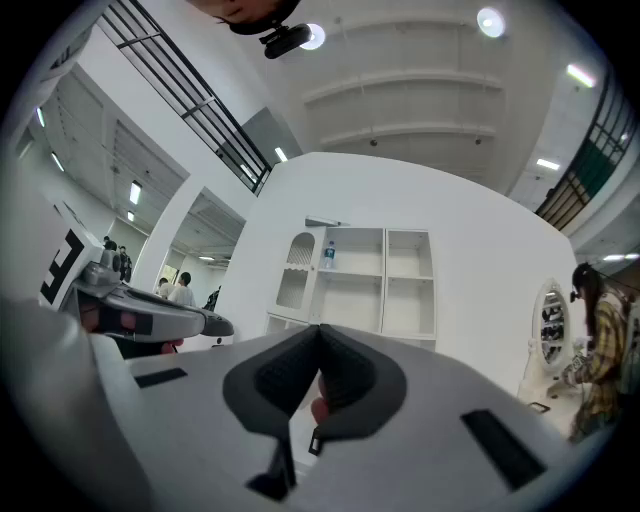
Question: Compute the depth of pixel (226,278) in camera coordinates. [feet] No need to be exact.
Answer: About 5 ft

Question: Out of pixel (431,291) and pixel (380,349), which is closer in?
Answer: Pixel (380,349)

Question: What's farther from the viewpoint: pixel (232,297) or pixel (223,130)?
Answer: Pixel (223,130)

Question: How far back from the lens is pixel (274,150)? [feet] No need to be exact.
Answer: About 11 ft

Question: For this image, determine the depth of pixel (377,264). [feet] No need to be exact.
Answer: About 3 ft

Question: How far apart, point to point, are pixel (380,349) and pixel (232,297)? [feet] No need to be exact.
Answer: About 6 ft

